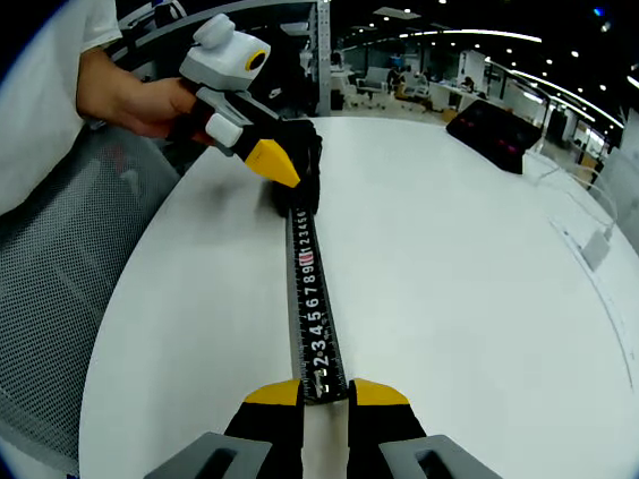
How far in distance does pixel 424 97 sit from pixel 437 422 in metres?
5.204

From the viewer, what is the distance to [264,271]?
0.637 ft

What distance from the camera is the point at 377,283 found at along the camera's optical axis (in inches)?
7.10

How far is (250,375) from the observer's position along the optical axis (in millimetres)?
127

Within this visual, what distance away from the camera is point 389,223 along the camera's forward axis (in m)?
0.236

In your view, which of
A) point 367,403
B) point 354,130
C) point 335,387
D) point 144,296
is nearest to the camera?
point 367,403

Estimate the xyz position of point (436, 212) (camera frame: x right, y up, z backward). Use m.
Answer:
(0.133, 0.033, -0.250)

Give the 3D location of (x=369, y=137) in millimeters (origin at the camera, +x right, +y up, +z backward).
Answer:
(97, 203, -437)

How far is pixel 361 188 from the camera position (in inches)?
11.34

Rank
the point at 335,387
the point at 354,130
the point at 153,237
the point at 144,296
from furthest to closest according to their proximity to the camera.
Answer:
1. the point at 354,130
2. the point at 153,237
3. the point at 144,296
4. the point at 335,387

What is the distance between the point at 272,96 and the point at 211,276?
39.96 inches

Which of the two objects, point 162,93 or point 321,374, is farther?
point 162,93

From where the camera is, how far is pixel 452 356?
0.128 m

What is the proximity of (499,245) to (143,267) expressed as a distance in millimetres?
377

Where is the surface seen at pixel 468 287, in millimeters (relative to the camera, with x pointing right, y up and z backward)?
(124, -37, -170)

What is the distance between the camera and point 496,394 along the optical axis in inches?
3.92

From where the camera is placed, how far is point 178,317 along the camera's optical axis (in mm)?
158

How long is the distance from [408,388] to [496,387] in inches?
2.60

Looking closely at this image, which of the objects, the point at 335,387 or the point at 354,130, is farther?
the point at 354,130

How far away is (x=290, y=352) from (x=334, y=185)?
8.36 inches

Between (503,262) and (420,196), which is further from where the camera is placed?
(420,196)

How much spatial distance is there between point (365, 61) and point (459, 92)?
2014 mm

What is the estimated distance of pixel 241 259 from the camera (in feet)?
0.672
